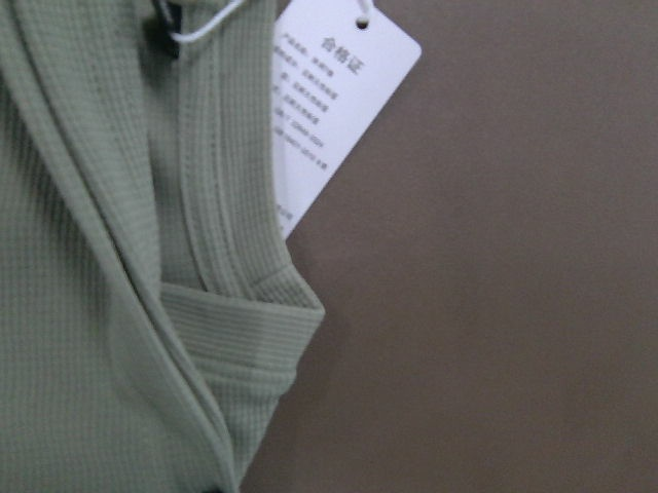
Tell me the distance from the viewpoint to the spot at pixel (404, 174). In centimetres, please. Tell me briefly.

15.0 cm.

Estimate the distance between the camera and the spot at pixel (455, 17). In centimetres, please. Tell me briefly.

Roughly 15.0 cm from the viewpoint.

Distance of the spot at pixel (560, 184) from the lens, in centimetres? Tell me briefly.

Close to 16.2 cm.

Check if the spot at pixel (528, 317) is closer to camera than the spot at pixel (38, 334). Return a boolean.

false

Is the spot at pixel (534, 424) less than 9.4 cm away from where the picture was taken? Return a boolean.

false

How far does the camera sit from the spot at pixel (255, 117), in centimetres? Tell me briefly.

Approximately 13.7 cm.

